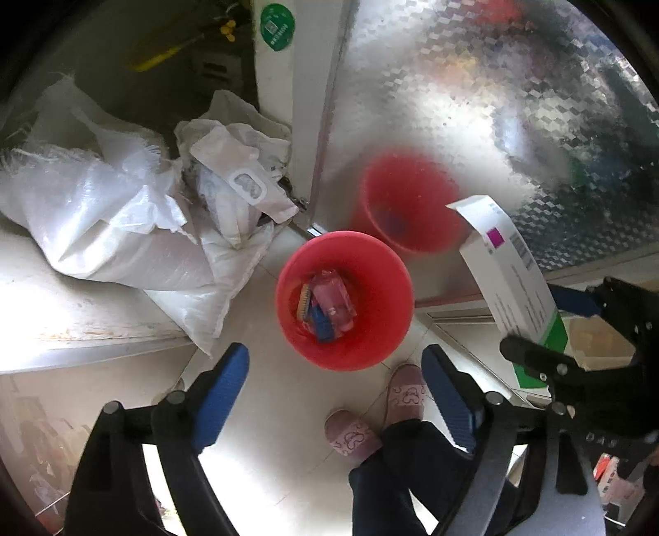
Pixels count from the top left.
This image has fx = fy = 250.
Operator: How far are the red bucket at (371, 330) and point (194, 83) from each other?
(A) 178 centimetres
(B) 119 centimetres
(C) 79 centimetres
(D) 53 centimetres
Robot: D
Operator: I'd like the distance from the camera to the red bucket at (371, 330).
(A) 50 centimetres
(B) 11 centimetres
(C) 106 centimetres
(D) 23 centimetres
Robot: A
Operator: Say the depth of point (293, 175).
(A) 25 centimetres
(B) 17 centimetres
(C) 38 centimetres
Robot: C
